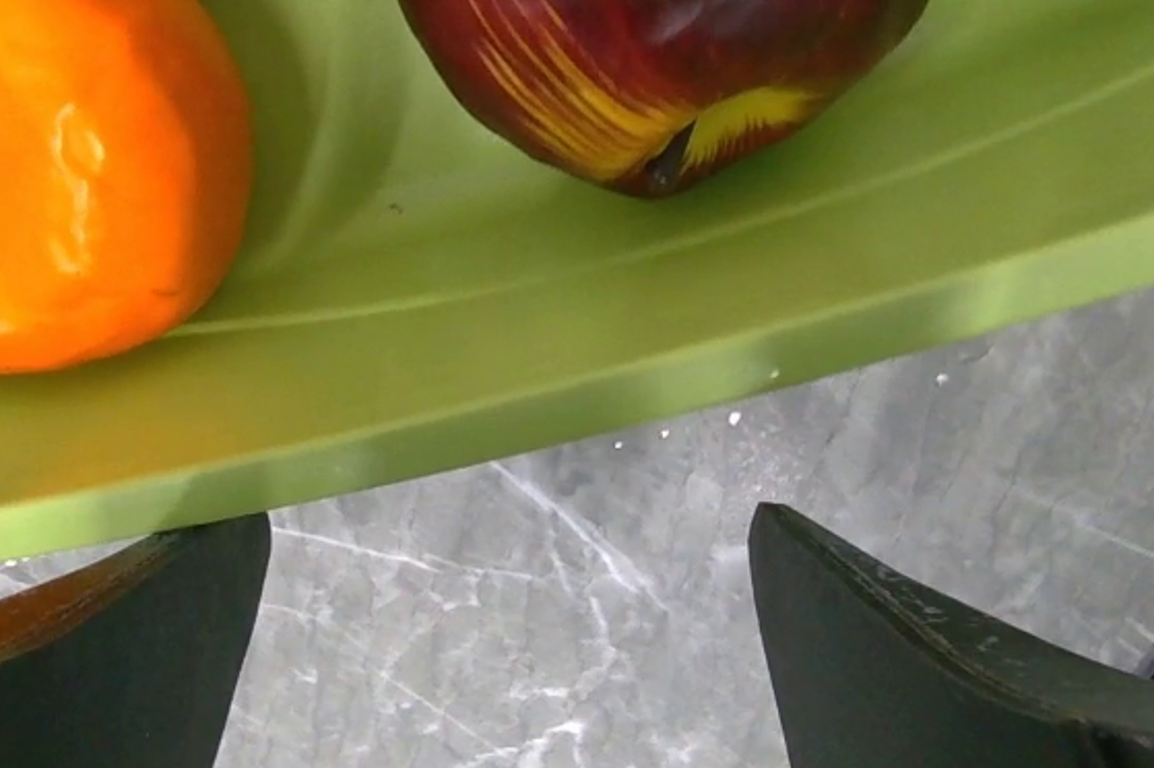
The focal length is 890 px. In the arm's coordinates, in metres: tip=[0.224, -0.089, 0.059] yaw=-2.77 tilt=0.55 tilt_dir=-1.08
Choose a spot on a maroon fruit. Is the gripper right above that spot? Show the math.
Maroon fruit: pixel (661, 17)
Going straight down, the gripper lands at: (535, 413)
Gap right in the picture ~ 0.022 m
Gap up in the picture ~ 0.075 m
Picture right, in the arm's axes = (cos(yaw), sin(yaw)) = (cos(-2.77), sin(-2.77)) = (-0.932, -0.363)
Picture up, in the arm's axes = (-sin(yaw), cos(yaw)) = (0.363, -0.932)
Move = gap right * picture right + gap up * picture up = 0.022 * (-0.932, -0.363) + 0.075 * (0.363, -0.932) = (0.007, -0.078) m
Target = tip + move = (0.224, -0.089) + (0.007, -0.078) = (0.231, -0.167) m
Distance to move = sqrt(0.007**2 + (-0.078)**2) = 0.078 m
Lined up (within 0.02 m)? 0.078 >= 0.02, so no
